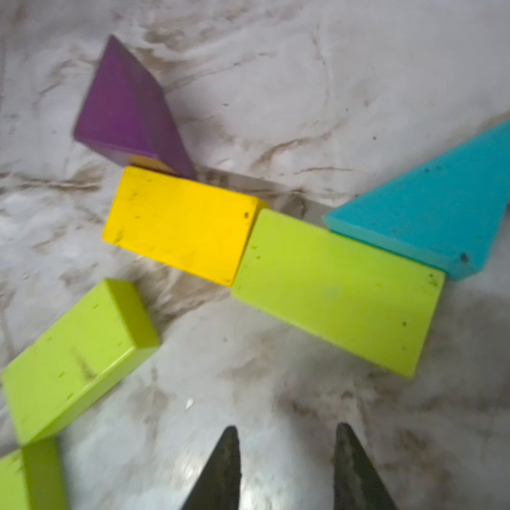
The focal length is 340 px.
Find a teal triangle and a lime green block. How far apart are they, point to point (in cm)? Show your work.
Teal triangle: at (433, 215), depth ~ 8.3 cm
Lime green block: at (346, 290), depth ~ 10.0 cm
Gap in the image plane ~ 2.6 cm
Depth gap = 10.0 - 8.3 = 1.7 cm
Straight-line distance = sqrt(gap in the image plane**2 + depth gap**2) = sqrt(2.6**2 + 1.7**2) = 3.1 cm
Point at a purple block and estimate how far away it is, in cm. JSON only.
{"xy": [126, 128], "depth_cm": 11.6}
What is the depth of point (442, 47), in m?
0.119
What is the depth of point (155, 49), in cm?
15.9
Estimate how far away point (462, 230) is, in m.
0.080
